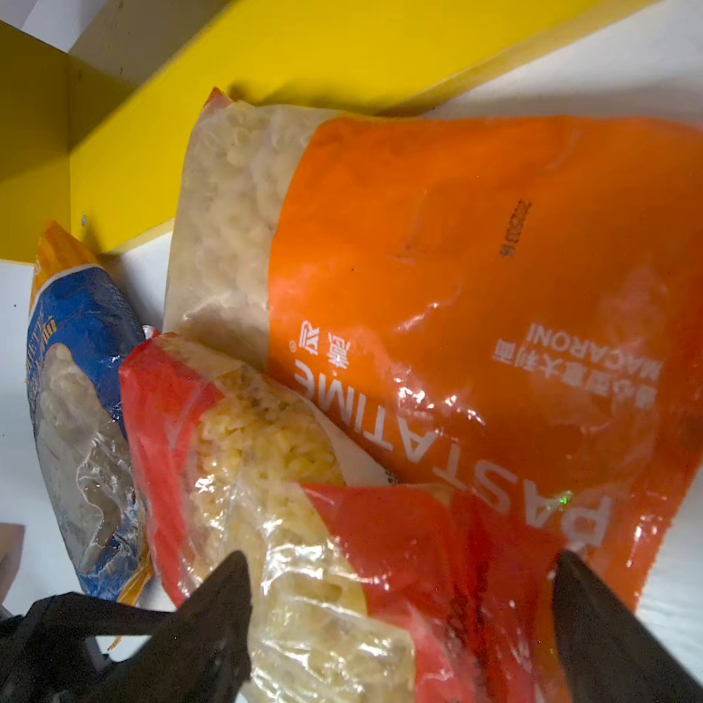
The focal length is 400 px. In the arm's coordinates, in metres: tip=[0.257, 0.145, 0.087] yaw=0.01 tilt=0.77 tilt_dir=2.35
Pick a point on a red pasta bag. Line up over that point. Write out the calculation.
Red pasta bag: pixel (402, 584)
Where the gripper would land: (397, 571)
Gap right in the picture ≈ 0.003 m
Gap up in the picture ≈ -0.001 m
Picture right, in the arm's axes = (cos(yaw), sin(yaw)) = (cos(0.01), sin(0.01)) = (1.000, 0.010)
Picture up, in the arm's axes = (-sin(yaw), cos(yaw)) = (-0.010, 1.000)
Move = gap right · picture right + gap up · picture up = 0.003 · (1.000, 0.010) + (-0.001) · (-0.010, 1.000) = (0.003, -0.001) m
Target = tip + move = (0.257, 0.145) + (0.003, -0.001) = (0.260, 0.144) m
Distance to move = √(0.003² + (-0.001)²) = 0.003 m
Already lined up (within 0.02 m)? 0.003 < 0.02, so yes
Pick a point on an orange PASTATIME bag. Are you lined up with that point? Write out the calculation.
Orange PASTATIME bag: pixel (500, 284)
Where the gripper would land: (397, 571)
Gap right in the picture ≈ 0.014 m
Gap up in the picture ≈ 0.069 m
Picture right, in the arm's axes = (cos(yaw), sin(yaw)) = (cos(0.01), sin(0.01)) = (1.000, 0.010)
Picture up, in the arm's axes = (-sin(yaw), cos(yaw)) = (-0.010, 1.000)
Move = gap right · picture right + gap up · picture up = 0.014 · (1.000, 0.010) + 0.069 · (-0.010, 1.000) = (0.013, 0.069) m
Target = tip + move = (0.257, 0.145) + (0.013, 0.069) = (0.270, 0.214) m
Distance to move = √(0.013² + 0.069²) = 0.070 m
Lined up (within 0.02 m)? 0.070 ≥ 0.02, so no
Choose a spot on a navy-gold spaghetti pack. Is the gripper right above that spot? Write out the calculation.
Navy-gold spaghetti pack: pixel (85, 333)
Where the gripper would land: (397, 571)
Gap right in the picture ≈ -0.297 m
Gap up in the picture ≈ 0.071 m
Picture right, in the arm's axes = (cos(yaw), sin(yaw)) = (cos(0.01), sin(0.01)) = (1.000, 0.010)
Picture up, in the arm's axes = (-sin(yaw), cos(yaw)) = (-0.010, 1.000)
Move = gap right · picture right + gap up · picture up = -0.297 · (1.000, 0.010) + 0.071 · (-0.010, 1.000) = (-0.298, 0.068) m
Target = tip + move = (0.257, 0.145) + (-0.298, 0.068) = (-0.041, 0.213) m
Distance to move = √((-0.298)² + 0.068²) = 0.306 m
Lined up (within 0.02 m)? 0.306 ≥ 0.02, so no
